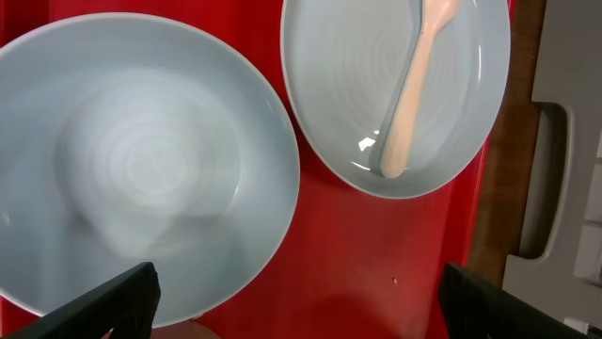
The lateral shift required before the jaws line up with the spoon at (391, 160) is 6.3 cm right.
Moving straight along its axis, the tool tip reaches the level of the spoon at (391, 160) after 12.3 cm.
